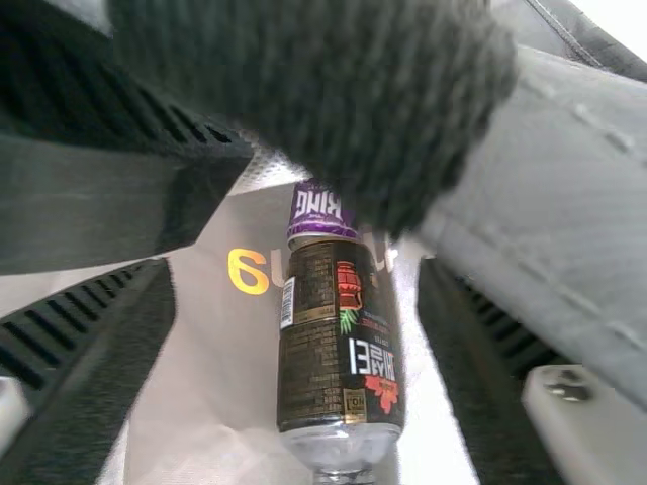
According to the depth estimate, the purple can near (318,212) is 271 millimetres from the camera.
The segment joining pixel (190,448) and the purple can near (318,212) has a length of 157 millimetres.
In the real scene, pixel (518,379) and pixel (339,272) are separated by 183 millimetres, point to point.
